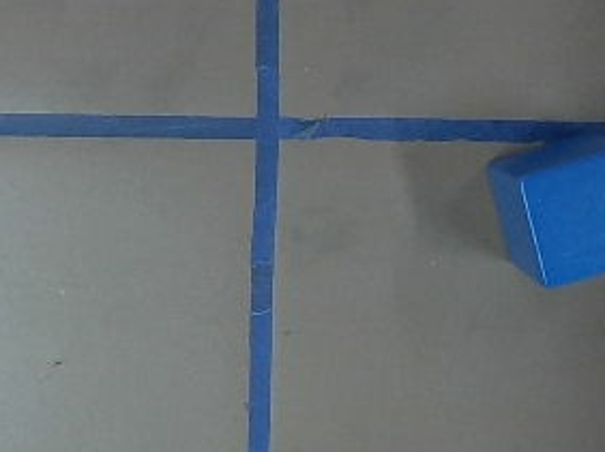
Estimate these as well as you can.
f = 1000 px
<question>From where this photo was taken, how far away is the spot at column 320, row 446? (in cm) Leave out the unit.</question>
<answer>47.0</answer>
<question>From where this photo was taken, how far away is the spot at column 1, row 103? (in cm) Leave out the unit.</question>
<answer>43.0</answer>
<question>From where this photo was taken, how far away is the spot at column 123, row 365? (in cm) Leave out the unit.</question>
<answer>45.5</answer>
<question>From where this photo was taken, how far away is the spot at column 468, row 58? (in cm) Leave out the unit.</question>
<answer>44.3</answer>
